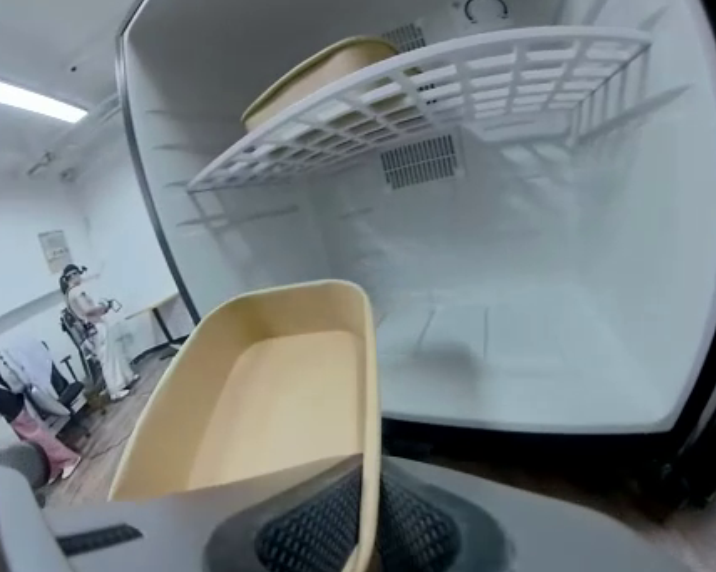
how far between the fridge at (x=576, y=280) and the container at (x=251, y=390)
(in mm) 347 millimetres
how far between the surface at (x=417, y=295) and the surface at (x=512, y=248)
(in mm) 139 millimetres
how far between the surface at (x=251, y=490) and the surface at (x=288, y=255)
(in mm) 304 millimetres
how far between the surface at (x=460, y=301) and the surface at (x=337, y=163)
(in mm) 250 millimetres
Need depth of the container at (x=251, y=390) from the camera. (in mm) 147 millimetres
What's the distance to the fridge at (x=576, y=280) from the camera position, in mm? 242 millimetres
Distance of the surface at (x=288, y=255) from the lens, in mm? 341 millimetres
What's the distance to the surface at (x=337, y=163) from the camera position, in mm? 345 millimetres
